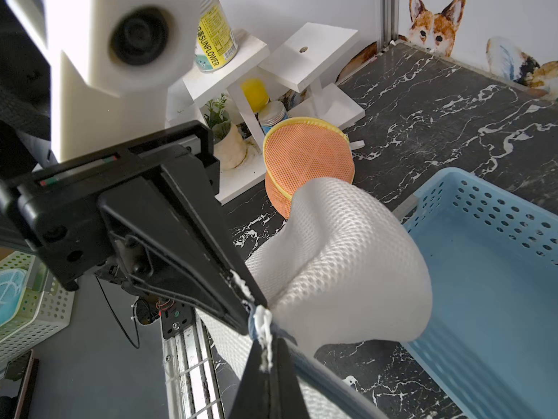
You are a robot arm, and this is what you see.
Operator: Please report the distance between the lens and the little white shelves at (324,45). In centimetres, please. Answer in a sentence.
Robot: The camera sees the little white shelves at (324,45) at a depth of 47.5 cm.
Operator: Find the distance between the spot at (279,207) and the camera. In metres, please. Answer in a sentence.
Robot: Seen from the camera, the spot at (279,207) lies at a depth of 0.496 m.
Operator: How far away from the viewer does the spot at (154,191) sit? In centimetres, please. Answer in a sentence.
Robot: From the viewpoint of this photo, the spot at (154,191) is 11.6 cm away.
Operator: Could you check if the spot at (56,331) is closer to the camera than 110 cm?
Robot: yes
